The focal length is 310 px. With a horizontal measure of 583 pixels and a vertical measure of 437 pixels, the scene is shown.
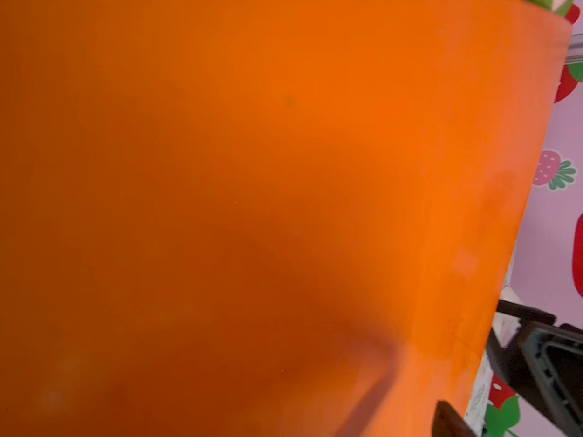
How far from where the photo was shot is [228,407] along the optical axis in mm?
83

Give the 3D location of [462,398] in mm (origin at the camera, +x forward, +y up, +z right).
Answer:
(181, -108, 110)

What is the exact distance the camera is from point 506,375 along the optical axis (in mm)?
224

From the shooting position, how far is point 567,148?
20.91 inches

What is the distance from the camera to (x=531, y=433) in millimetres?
533

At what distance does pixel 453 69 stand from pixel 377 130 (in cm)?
3.6

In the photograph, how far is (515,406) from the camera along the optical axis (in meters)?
0.555

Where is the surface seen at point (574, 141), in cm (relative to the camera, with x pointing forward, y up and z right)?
(52.4, 13.6, 53.1)

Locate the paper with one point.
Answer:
(239, 187)

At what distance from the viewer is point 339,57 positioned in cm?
5.9

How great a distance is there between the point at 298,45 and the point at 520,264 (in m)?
0.703

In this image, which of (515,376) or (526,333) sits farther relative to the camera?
(515,376)

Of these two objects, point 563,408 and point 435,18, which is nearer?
point 435,18

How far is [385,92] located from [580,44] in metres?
0.719

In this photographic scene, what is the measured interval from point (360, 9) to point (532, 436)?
0.794 m

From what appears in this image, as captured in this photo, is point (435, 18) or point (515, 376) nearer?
point (435, 18)

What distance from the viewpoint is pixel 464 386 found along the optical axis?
18.3 centimetres

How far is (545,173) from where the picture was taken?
55.4cm
